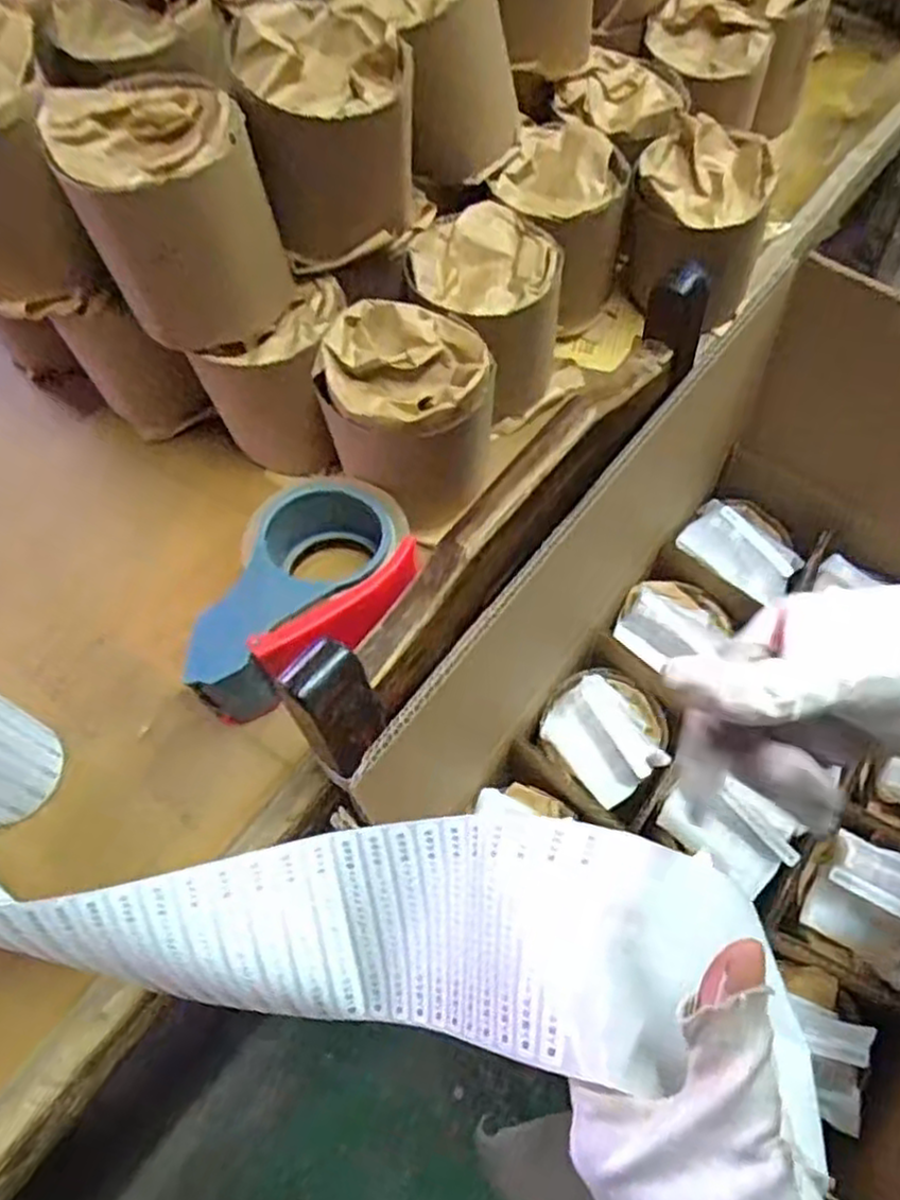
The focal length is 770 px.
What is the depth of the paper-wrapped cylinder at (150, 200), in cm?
43.9
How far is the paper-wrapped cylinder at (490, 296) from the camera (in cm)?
54.3
